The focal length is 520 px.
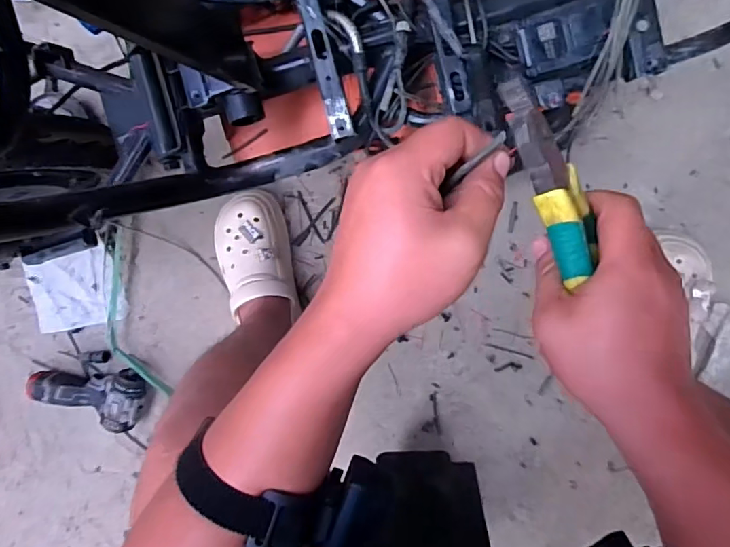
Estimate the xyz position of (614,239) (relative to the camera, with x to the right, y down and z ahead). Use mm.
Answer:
(139, -19, 295)

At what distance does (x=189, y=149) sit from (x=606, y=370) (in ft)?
1.471

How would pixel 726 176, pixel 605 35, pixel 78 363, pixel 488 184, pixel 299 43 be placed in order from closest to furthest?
1. pixel 488 184
2. pixel 605 35
3. pixel 299 43
4. pixel 726 176
5. pixel 78 363

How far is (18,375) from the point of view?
915mm

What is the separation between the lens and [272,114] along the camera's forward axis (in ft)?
2.068

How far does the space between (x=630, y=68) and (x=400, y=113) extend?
0.222m

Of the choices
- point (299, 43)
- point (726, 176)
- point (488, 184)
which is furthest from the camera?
point (726, 176)

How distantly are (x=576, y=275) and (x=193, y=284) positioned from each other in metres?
0.721

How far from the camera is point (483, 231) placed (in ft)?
0.858

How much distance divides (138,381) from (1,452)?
1.052ft

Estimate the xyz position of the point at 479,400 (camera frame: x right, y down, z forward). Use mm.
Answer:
(192, 215, 887)

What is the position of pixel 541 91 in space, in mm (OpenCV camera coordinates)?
(170, -175, 508)

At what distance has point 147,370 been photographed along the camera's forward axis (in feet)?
2.986

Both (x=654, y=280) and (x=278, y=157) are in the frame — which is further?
(x=278, y=157)

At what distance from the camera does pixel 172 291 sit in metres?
0.886

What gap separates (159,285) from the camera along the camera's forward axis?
0.890 metres

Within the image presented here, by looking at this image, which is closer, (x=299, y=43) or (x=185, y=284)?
(x=299, y=43)

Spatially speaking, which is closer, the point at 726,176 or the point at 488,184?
the point at 488,184

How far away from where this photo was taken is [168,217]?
86.7 centimetres

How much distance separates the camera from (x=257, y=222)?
808mm

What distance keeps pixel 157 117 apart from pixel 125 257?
0.406 metres

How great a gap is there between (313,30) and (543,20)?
227 millimetres

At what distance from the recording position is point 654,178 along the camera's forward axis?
2.709 feet
